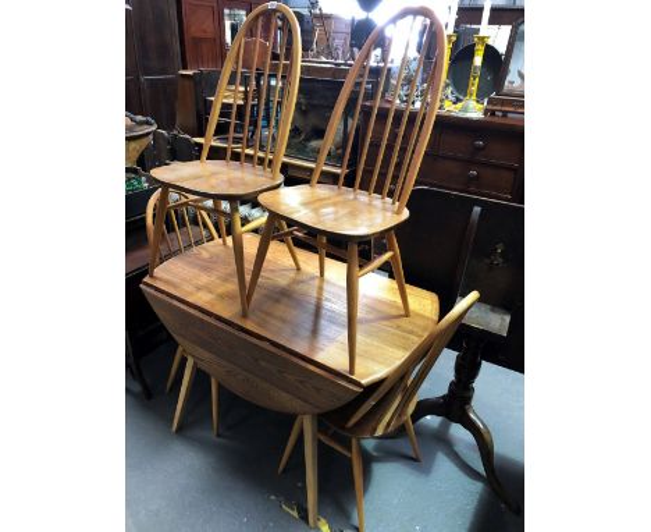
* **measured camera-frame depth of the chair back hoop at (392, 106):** 1.5 metres
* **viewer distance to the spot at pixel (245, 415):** 2.0 metres
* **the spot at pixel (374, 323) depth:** 1.6 metres
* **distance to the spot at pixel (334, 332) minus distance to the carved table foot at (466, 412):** -0.2 metres
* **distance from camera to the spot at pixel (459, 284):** 1.6 metres
